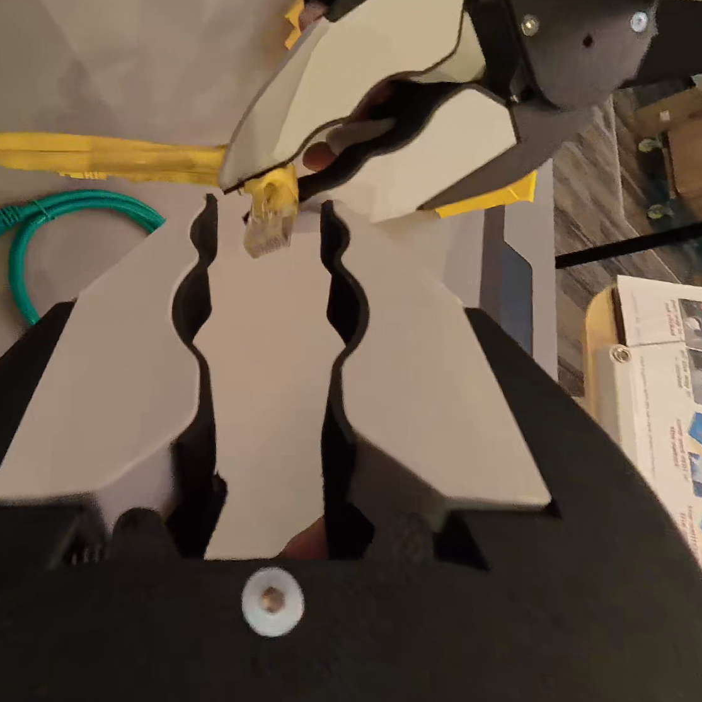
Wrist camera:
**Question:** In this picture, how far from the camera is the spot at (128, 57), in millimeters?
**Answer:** about 319 millimeters

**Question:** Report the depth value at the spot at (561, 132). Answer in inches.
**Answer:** about 6.9 inches

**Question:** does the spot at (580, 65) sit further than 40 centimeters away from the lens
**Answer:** no

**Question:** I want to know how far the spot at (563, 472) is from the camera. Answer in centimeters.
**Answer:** about 7.6 centimeters

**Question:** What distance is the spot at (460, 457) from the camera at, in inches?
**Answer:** about 2.9 inches

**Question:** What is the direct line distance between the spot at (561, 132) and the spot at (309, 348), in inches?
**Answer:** about 11.0 inches

